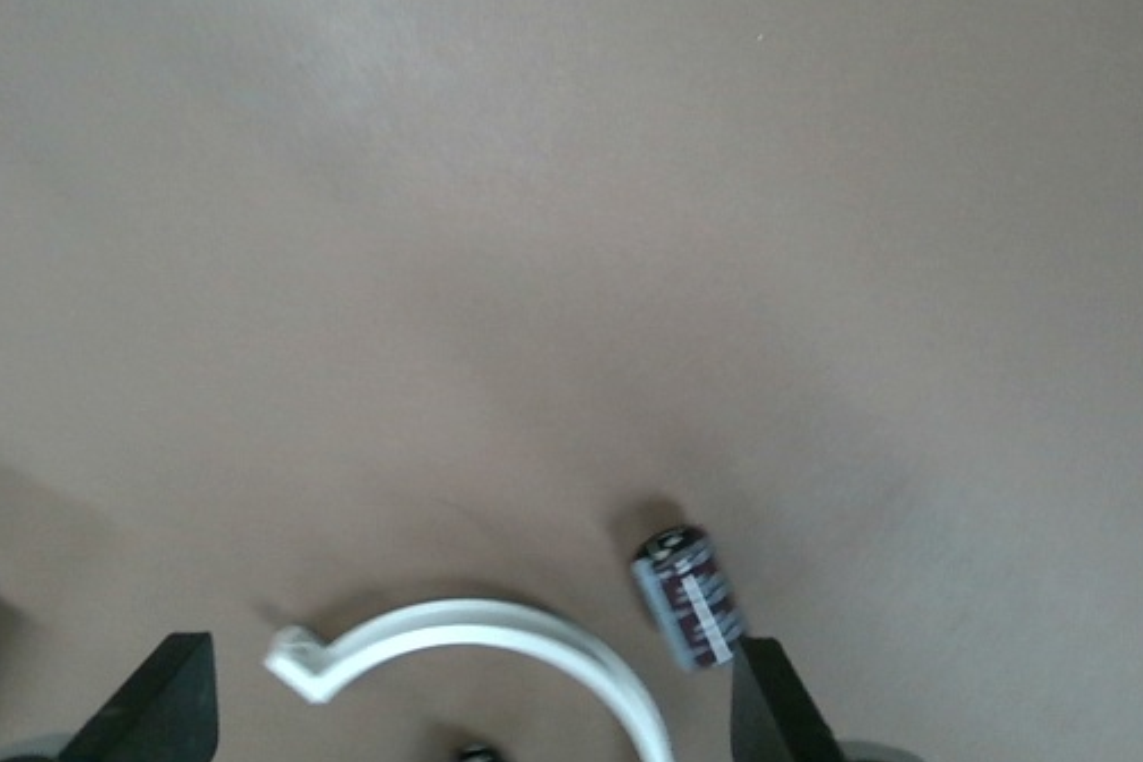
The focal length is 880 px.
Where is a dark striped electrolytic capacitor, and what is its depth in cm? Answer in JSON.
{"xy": [674, 568], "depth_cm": 32.4}
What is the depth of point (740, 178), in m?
0.325
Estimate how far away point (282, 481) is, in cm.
34.8
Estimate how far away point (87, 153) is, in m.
0.328
